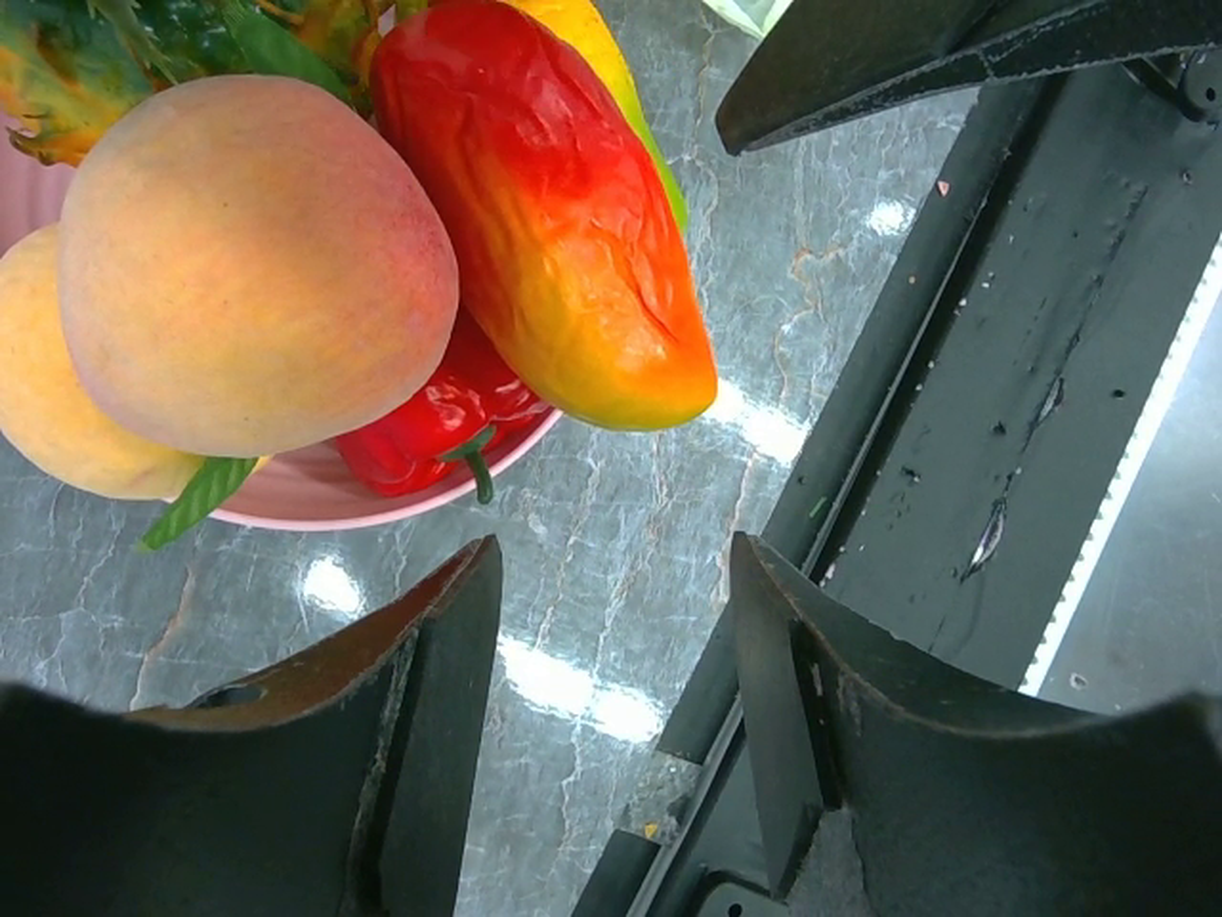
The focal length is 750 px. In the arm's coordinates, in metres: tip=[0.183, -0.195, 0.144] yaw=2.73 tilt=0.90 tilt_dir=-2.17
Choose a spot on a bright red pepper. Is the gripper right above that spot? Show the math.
Bright red pepper: at (472, 400)
Spot straight below the gripper: (533, 510)
Offset right in the image ~ -0.025 m
Offset up in the image ~ 0.035 m
Image right, in the arm's axes = (cos(yaw), sin(yaw)) = (cos(2.73), sin(2.73)) = (-0.916, 0.400)
Image up, in the arm's axes = (-sin(yaw), cos(yaw)) = (-0.400, -0.916)
Move = offset right * image right + offset up * image up = -0.025 * (-0.916, 0.400) + 0.035 * (-0.400, -0.916) = (0.009, -0.042) m
New position = tip + move = (0.183, -0.195) + (0.009, -0.042) = (0.192, -0.237) m
Length of the move = sqrt(0.009**2 + (-0.042)**2) = 0.043 m
Lined up (within 0.02 m)? 0.043 >= 0.02, so no
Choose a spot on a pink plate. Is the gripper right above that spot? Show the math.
Pink plate: at (308, 491)
Spot straight below the gripper: (533, 510)
Offset right in the image ~ -0.077 m
Offset up in the image ~ 0.008 m
Image right, in the arm's axes = (cos(yaw), sin(yaw)) = (cos(2.73), sin(2.73)) = (-0.916, 0.400)
Image up, in the arm's axes = (-sin(yaw), cos(yaw)) = (-0.400, -0.916)
Move = offset right * image right + offset up * image up = -0.077 * (-0.916, 0.400) + 0.008 * (-0.400, -0.916) = (0.067, -0.038) m
New position = tip + move = (0.183, -0.195) + (0.067, -0.038) = (0.250, -0.233) m
Length of the move = sqrt(0.067**2 + (-0.038)**2) = 0.077 m
Lined up (within 0.02 m)? 0.077 >= 0.02, so no
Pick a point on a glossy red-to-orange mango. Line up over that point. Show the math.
Glossy red-to-orange mango: at (531, 167)
Spot straight below the gripper: (533, 510)
Offset right in the image ~ -0.015 m
Offset up in the image ~ 0.081 m
Image right, in the arm's axes = (cos(yaw), sin(yaw)) = (cos(2.73), sin(2.73)) = (-0.916, 0.400)
Image up, in the arm's axes = (-sin(yaw), cos(yaw)) = (-0.400, -0.916)
Move = offset right * image right + offset up * image up = -0.015 * (-0.916, 0.400) + 0.081 * (-0.400, -0.916) = (-0.019, -0.080) m
New position = tip + move = (0.183, -0.195) + (-0.019, -0.080) = (0.164, -0.275) m
Length of the move = sqrt((-0.019)**2 + (-0.080)**2) = 0.082 m
Lined up to begin with (within 0.02 m)? 0.082 >= 0.02, so no
